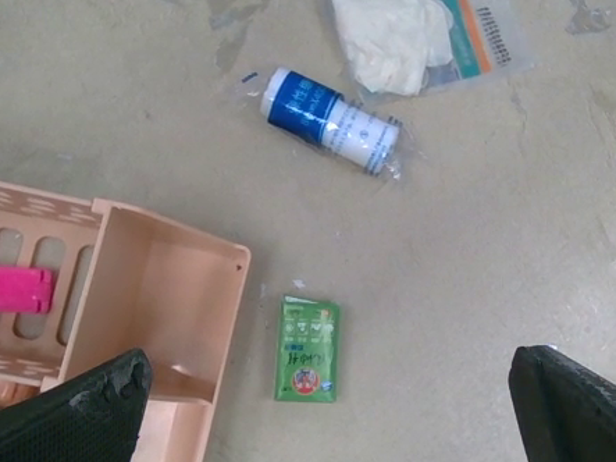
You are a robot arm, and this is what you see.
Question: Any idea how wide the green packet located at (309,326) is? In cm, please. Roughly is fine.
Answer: 3 cm

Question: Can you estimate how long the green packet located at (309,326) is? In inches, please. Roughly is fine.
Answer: 2 in

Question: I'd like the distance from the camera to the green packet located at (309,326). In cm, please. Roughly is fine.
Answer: 34 cm

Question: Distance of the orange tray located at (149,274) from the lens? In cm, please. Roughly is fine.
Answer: 34 cm

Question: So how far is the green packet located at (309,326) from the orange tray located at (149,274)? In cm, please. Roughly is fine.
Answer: 10 cm

